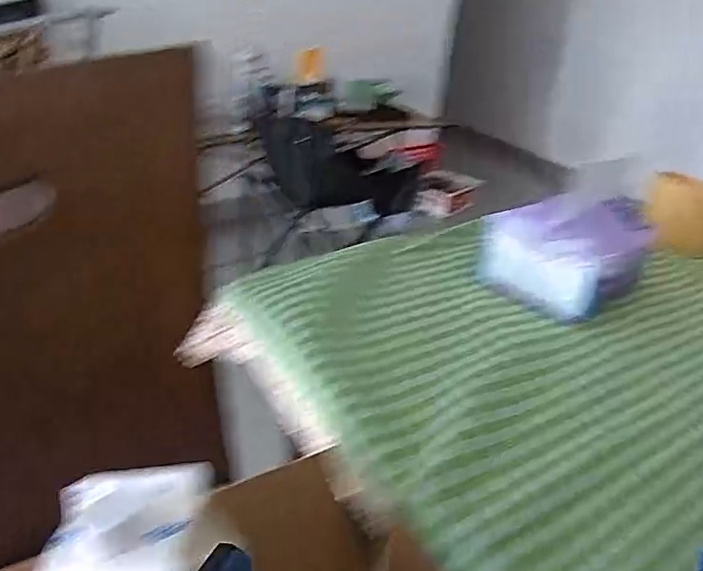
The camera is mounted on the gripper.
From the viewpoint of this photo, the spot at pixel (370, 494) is 28 centimetres away.
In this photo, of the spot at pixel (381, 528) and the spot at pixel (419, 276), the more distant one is the spot at pixel (419, 276).
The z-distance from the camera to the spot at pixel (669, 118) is 280 centimetres.
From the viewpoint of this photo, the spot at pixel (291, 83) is 231 centimetres away.
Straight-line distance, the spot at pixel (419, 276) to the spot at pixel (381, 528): 24 centimetres.
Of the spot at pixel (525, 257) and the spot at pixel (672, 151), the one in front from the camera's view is the spot at pixel (525, 257).
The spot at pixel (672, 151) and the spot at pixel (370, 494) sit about 317 centimetres from each other.
